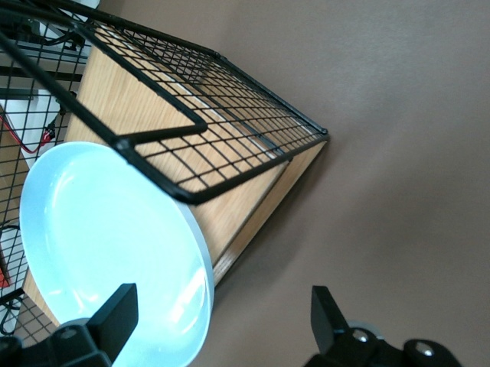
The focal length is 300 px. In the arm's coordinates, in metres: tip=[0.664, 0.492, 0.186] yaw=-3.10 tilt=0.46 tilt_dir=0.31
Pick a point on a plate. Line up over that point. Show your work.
Plate: at (107, 238)
Going straight down, the gripper lands at: (308, 201)
Gap right in the image ≈ -0.115 m
Gap up in the image ≈ 0.005 m (measured parallel to the ground, though from here the point appears below the landing spot)
Image right, in the arm's axes = (cos(yaw), sin(yaw)) = (cos(-3.10), sin(-3.10)) = (-0.999, -0.042)
Image up, in the arm's axes = (-sin(yaw), cos(yaw)) = (0.042, -0.999)
Move = gap right × image right + gap up × image up = -0.115 × (-0.999, -0.042) + 0.005 × (0.042, -0.999) = (0.115, 0.000) m
Goal = tip + move = (0.664, 0.492) + (0.115, 0.000) = (0.779, 0.492) m
Length of the move = √(0.115² + 0.000²) = 0.115 m
Lined up already (within 0.02 m)? 0.115 ≥ 0.02, so no
